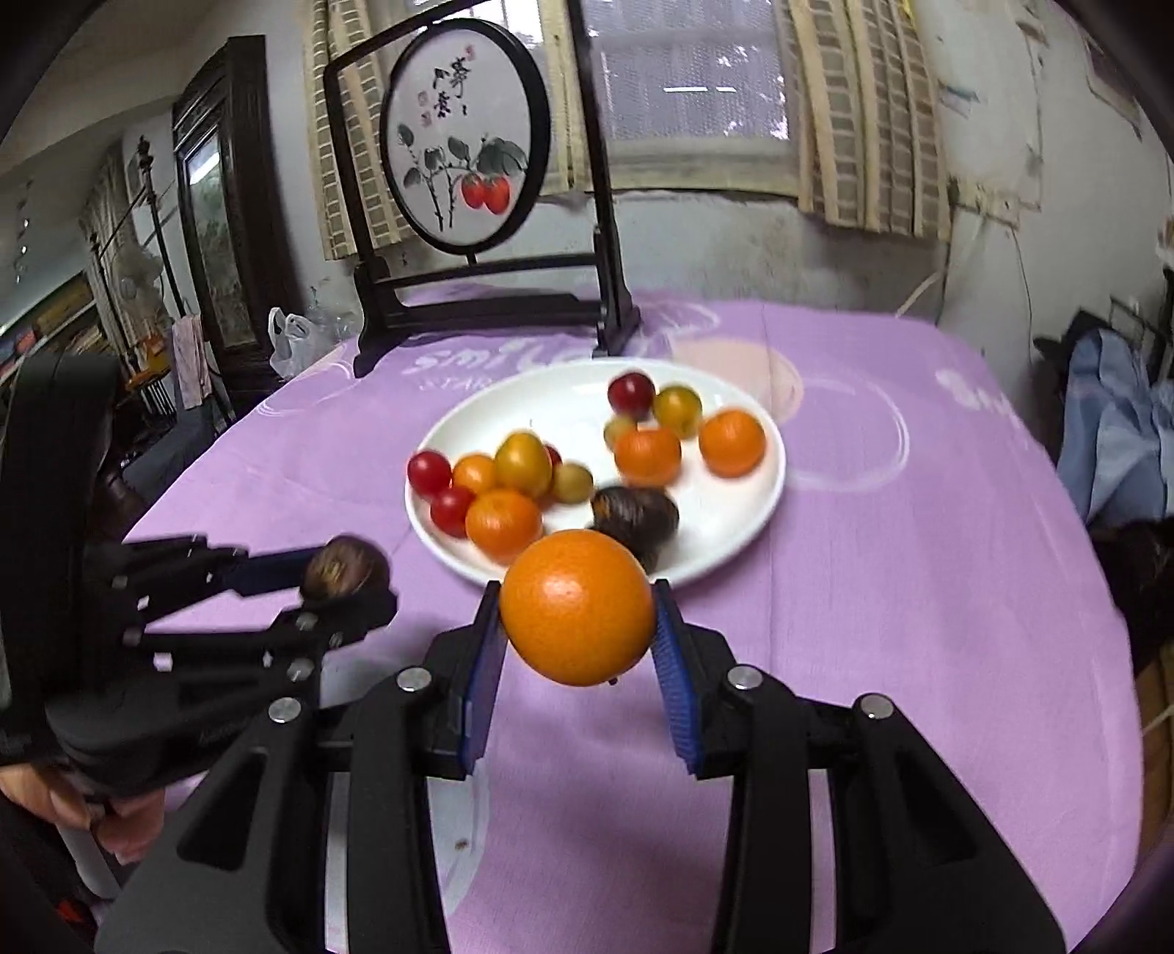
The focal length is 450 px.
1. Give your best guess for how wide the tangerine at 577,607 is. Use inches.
1.4 inches
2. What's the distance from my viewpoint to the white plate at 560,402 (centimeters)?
39.1 centimeters
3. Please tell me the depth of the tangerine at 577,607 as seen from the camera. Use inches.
3.8 inches
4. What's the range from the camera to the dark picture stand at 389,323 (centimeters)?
57.8 centimeters
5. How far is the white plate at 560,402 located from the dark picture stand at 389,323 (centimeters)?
35.4 centimeters
